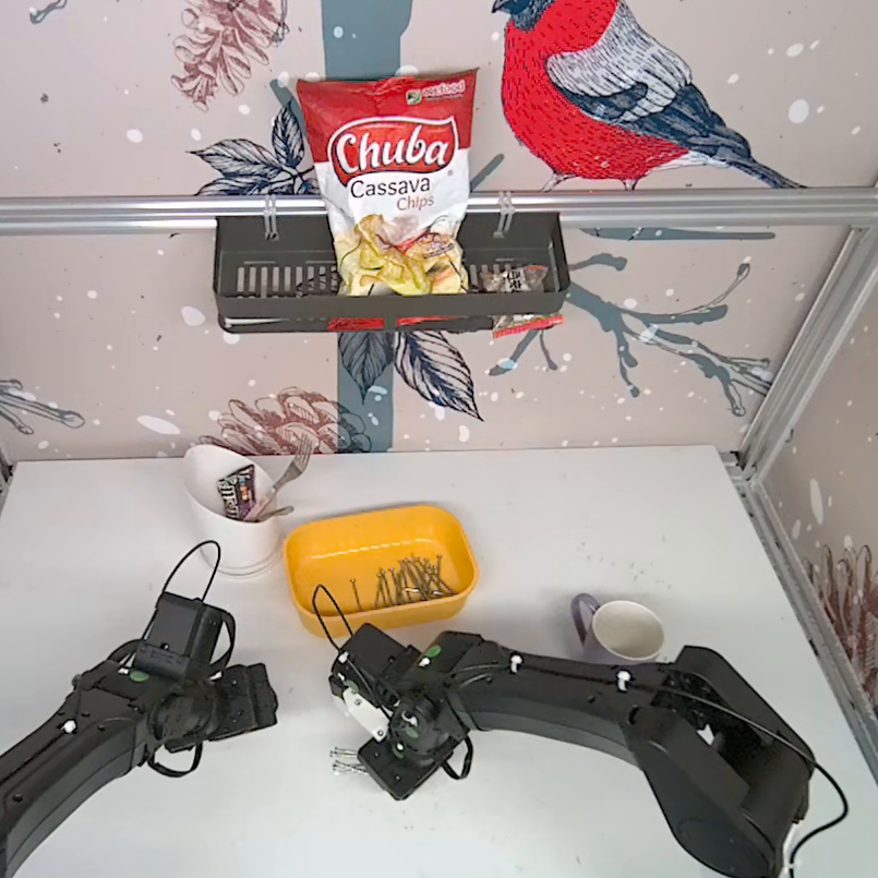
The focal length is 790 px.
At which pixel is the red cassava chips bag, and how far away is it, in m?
(392, 153), 0.813 m
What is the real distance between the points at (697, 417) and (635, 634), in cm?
47.2
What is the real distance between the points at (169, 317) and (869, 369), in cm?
92.2
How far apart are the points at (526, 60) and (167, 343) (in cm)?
58.0
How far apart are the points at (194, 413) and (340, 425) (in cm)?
22.7
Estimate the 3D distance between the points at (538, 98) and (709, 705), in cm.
71.0
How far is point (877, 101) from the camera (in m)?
0.883
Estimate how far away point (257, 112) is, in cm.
89.5
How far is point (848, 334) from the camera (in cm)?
105.5
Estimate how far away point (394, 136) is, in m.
0.804
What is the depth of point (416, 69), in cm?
87.1
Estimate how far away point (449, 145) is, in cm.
82.4
